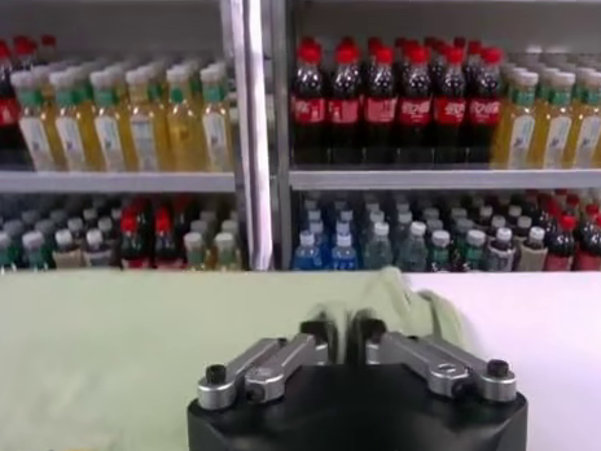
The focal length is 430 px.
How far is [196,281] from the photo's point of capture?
0.37 metres

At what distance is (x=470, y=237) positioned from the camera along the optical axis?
0.93 metres

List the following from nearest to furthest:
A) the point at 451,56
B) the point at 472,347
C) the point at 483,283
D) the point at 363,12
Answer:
the point at 472,347 → the point at 483,283 → the point at 451,56 → the point at 363,12

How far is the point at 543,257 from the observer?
909 mm

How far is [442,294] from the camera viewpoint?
34.6cm

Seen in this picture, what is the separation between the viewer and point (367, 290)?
1.154 ft

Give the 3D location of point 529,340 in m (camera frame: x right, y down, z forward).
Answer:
(0.163, 0.081, 0.291)

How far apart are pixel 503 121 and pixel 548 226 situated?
276 mm

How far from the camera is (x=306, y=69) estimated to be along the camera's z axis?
828mm

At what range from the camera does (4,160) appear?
934 mm

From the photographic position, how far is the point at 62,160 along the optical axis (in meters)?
0.92

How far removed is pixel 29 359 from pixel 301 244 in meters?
0.71

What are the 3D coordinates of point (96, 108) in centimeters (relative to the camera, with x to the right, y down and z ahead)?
(-40.3, -23.2, 88.7)

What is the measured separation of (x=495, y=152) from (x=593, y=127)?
0.20m

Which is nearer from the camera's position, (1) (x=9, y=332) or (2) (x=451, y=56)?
(1) (x=9, y=332)

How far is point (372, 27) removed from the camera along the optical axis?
1.08 meters

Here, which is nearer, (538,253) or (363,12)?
(538,253)

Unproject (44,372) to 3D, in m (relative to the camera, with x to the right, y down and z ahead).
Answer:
(-0.162, 0.094, 0.282)

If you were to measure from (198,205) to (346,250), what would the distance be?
0.42m

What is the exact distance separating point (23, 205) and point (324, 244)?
2.572 feet

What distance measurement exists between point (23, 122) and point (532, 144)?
1.03 metres

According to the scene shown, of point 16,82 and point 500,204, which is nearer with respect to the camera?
point 16,82

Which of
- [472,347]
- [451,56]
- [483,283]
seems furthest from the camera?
[451,56]
